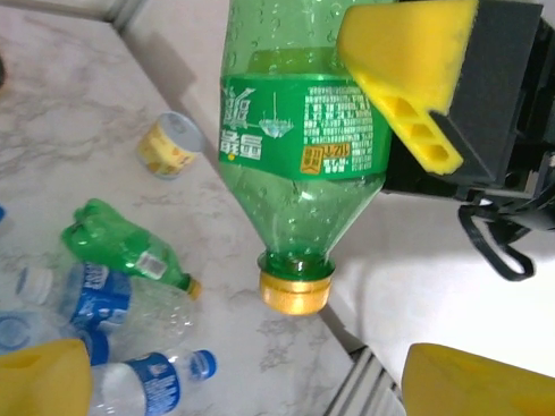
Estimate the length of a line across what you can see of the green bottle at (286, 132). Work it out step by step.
Physical size ~ 6.0 cm
Edge pixels: (221, 131), (391, 135)
Size in pixels = sqrt((391 - 221)**2 + (135 - 131)**2) = 170 px
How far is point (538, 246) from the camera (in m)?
0.573
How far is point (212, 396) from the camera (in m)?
0.483
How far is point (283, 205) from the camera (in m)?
0.159
